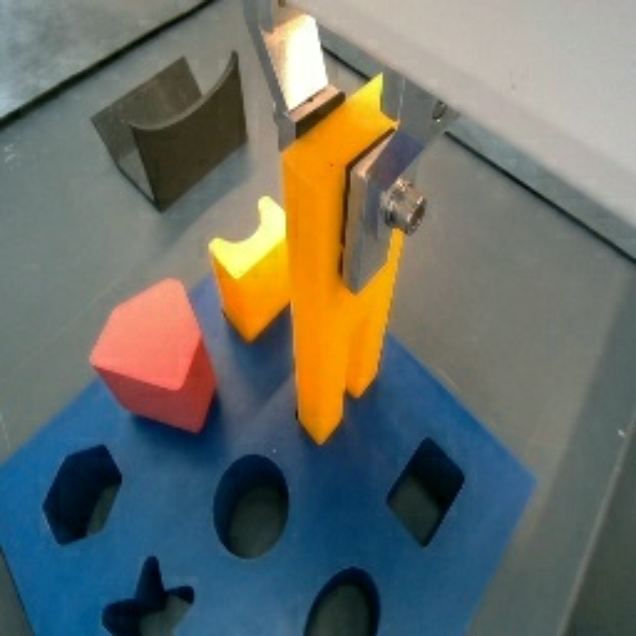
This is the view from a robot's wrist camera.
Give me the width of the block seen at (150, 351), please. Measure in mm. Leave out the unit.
53
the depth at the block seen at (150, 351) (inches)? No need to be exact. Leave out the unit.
8
